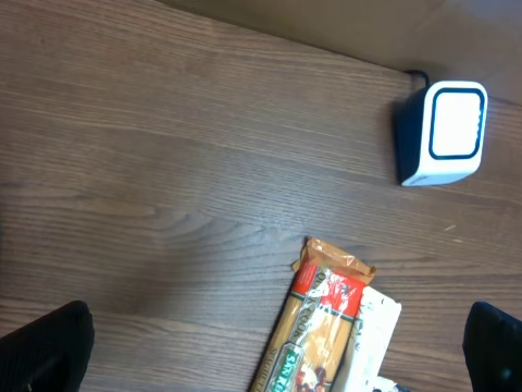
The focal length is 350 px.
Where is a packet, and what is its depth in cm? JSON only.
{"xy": [301, 358], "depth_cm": 40.0}
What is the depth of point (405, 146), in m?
0.469
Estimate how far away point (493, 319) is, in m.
0.078
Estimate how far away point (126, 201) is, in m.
0.412
